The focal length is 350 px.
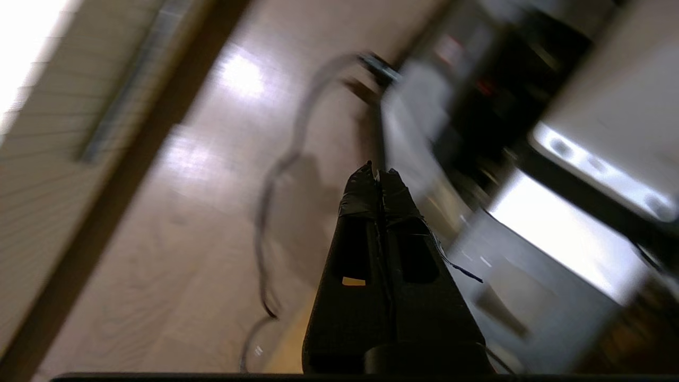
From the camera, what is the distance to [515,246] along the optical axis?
0.330 meters

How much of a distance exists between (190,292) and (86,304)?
0.640ft

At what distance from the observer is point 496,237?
0.334m

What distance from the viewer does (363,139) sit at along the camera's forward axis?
2.444 feet

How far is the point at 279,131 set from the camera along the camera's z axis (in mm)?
705

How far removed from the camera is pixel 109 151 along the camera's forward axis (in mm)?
532

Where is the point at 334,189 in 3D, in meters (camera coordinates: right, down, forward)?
(-0.016, -0.010, 0.748)

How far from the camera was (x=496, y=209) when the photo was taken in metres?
0.334

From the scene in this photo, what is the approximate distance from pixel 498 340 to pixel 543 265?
0.273 ft

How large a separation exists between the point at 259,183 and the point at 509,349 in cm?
53.2

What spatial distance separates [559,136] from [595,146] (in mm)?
31

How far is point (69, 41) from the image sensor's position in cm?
31.3

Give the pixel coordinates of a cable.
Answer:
(276, 175)

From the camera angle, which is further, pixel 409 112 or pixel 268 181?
pixel 268 181

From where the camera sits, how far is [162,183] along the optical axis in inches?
26.40

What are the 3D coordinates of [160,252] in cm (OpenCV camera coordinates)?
(-36.5, 11.6, 69.4)

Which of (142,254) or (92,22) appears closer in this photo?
(92,22)

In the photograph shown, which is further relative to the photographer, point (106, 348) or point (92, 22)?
point (106, 348)
